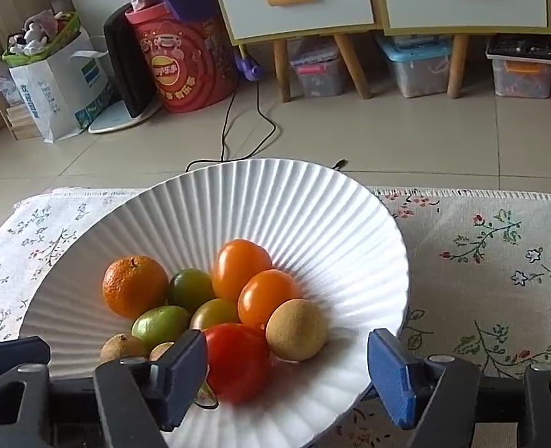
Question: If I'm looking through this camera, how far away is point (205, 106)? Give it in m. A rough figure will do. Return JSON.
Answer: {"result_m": 1.3}

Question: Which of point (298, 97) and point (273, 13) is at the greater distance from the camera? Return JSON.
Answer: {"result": "point (298, 97)"}

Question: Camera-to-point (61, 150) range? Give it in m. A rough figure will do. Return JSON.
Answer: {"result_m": 1.4}

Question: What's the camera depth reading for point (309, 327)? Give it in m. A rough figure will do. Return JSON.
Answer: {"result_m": 0.2}

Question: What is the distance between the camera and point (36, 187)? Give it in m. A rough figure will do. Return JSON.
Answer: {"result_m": 1.3}

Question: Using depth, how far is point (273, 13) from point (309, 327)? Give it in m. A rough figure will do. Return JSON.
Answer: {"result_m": 1.0}

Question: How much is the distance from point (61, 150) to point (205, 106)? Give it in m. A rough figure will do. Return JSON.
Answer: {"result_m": 0.5}

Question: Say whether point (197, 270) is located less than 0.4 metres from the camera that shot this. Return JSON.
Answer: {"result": true}

